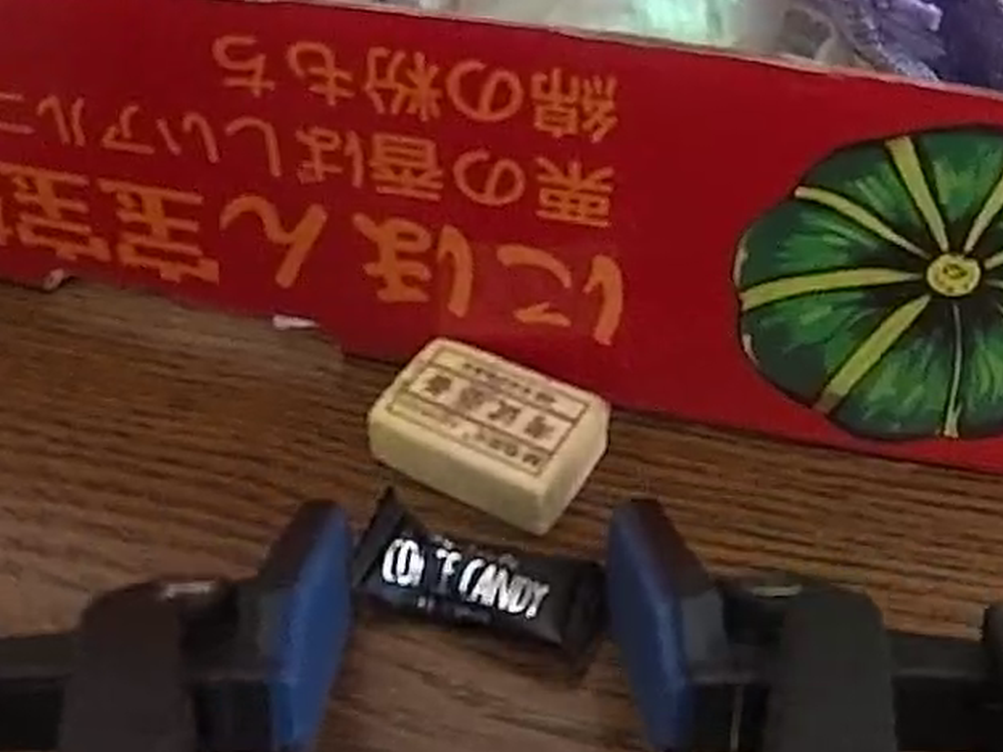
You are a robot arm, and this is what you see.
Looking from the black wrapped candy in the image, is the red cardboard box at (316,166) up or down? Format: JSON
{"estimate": "up"}
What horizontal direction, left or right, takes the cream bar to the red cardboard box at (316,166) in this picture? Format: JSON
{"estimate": "left"}
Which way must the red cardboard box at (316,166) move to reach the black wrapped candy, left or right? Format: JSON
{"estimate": "right"}
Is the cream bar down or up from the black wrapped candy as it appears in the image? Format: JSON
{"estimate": "up"}
